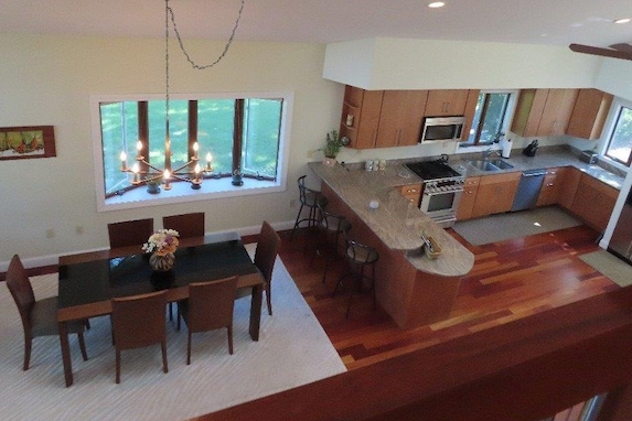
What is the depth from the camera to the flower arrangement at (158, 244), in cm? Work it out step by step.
Edge pixels: (143, 244), (178, 244)
Real size across the line of sight ≈ 29.3 cm
Size in pixels = 178 - 143 = 35 px
Focal length ≈ 450 px
Depth = focal length · real size / size in pixels = 450 · 29.3 / 35 = 376.7 cm
